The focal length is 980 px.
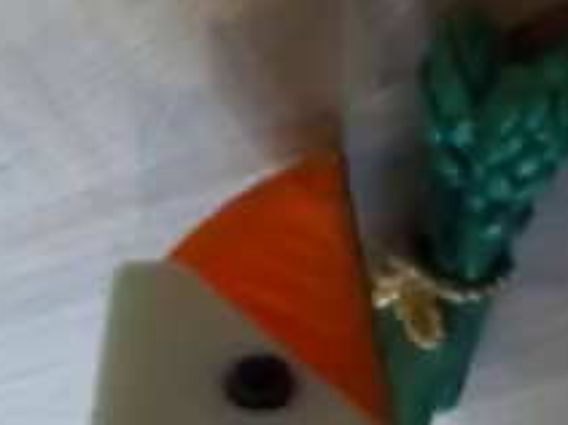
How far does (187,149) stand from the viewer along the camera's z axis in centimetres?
19.5

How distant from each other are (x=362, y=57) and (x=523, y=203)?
4.0 centimetres

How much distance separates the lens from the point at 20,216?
20.5cm

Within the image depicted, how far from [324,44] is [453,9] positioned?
0.025m

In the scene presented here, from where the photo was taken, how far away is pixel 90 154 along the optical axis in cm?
19.6

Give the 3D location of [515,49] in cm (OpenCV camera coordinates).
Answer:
(4.3, -3.1, 18.2)

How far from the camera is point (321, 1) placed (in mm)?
176

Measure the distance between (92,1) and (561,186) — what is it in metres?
0.101

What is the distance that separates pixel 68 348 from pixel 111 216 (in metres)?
0.040

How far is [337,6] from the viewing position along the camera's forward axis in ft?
0.581

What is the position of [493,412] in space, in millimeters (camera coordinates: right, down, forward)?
(51, 48, 242)

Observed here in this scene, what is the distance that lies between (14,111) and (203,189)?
40 mm

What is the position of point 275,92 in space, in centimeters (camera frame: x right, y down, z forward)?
(-0.2, -2.3, 18.8)

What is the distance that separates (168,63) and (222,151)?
2.2cm

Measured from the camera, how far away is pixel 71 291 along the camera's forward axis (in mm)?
217

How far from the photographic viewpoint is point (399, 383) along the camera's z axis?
0.211 metres

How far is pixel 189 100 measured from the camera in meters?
0.189

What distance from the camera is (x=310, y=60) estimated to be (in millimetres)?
184
